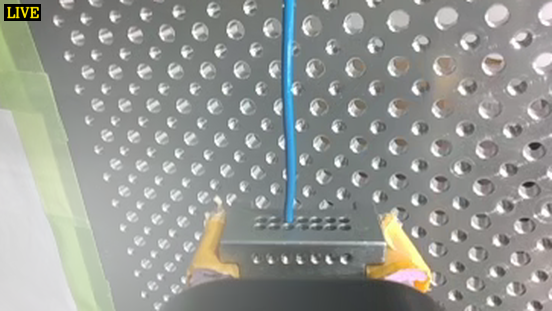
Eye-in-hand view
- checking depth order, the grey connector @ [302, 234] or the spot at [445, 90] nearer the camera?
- The grey connector @ [302, 234].
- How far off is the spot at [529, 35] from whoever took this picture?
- 18.7 centimeters.
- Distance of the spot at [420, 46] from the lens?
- 20.5 centimeters.
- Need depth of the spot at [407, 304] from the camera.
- 8.6 centimeters.
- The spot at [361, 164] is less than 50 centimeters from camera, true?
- Yes.
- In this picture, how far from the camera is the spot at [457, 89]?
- 20.5 centimeters.
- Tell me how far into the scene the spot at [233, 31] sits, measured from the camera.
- 23.3 centimeters.
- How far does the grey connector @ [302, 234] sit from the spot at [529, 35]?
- 13.8 centimeters.
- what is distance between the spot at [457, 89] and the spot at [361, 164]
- 6.1 centimeters.
